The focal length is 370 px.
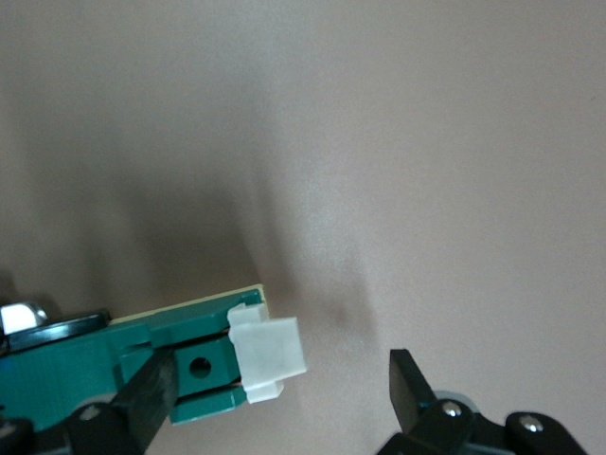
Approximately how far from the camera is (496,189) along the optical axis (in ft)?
0.697

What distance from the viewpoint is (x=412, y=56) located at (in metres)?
0.207

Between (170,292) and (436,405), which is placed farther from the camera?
(170,292)

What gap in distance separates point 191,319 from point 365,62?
0.163 meters

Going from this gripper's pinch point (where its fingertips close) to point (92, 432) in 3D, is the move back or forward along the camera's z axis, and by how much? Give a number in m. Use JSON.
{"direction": "back", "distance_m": 0.066}

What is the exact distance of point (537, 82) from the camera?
21.5 centimetres

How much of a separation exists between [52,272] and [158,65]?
0.120 m

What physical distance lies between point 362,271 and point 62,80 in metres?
0.186

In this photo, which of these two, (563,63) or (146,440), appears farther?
(563,63)

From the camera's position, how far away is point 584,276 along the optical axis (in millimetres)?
219

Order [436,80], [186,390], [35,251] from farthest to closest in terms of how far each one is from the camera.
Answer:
[436,80] > [35,251] > [186,390]

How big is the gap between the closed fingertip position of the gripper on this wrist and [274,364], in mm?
17

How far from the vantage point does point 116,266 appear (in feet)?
0.619

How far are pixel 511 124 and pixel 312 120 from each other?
118mm

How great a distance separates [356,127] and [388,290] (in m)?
0.093

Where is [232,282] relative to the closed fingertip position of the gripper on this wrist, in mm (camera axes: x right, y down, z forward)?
(-28, -31, 32)

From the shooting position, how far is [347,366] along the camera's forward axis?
7.97 inches

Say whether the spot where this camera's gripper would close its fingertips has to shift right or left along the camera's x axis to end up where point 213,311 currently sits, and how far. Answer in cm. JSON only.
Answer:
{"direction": "left", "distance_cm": 2.8}

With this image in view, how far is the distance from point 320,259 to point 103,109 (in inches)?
5.43

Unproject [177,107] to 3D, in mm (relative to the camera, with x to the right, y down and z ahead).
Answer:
(-68, -64, 193)

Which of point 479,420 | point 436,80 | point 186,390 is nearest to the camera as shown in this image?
point 479,420

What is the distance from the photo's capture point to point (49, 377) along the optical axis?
0.158 metres

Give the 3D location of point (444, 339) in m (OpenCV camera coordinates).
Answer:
(0.079, 0.063, 0.209)

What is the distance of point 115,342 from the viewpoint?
0.161 m

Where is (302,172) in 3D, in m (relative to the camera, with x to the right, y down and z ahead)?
(-0.002, -0.031, 0.200)

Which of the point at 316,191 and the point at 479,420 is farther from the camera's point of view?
the point at 316,191

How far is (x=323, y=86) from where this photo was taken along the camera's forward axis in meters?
0.201
